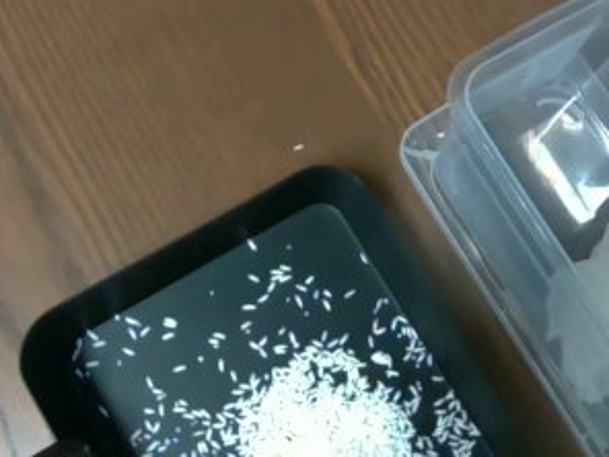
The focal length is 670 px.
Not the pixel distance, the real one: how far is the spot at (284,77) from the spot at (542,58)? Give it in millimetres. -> 154 millimetres
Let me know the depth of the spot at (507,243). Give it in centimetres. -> 37.4 centimetres
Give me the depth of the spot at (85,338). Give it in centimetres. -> 36.8 centimetres
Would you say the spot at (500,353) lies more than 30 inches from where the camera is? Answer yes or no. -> No
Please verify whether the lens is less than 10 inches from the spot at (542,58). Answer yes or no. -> No
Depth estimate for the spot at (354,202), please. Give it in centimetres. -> 38.8 centimetres
